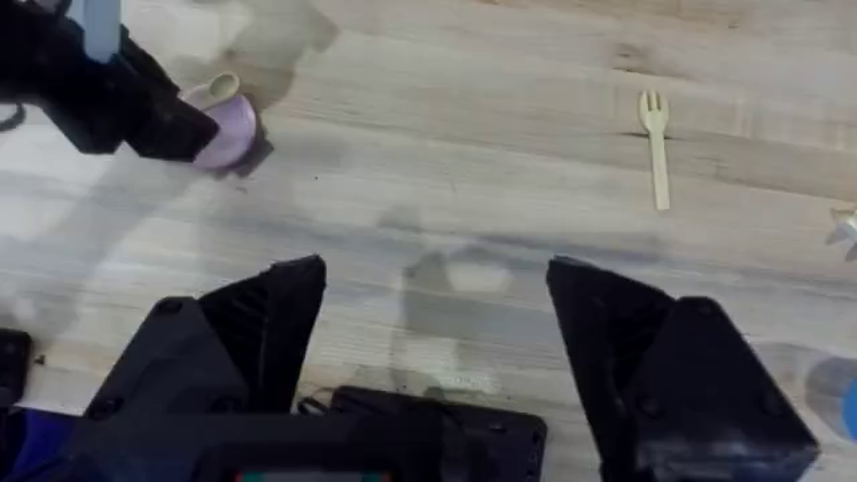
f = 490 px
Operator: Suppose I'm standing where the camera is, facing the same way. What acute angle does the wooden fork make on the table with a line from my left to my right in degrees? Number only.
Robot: 89
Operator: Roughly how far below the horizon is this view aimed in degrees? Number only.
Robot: 88
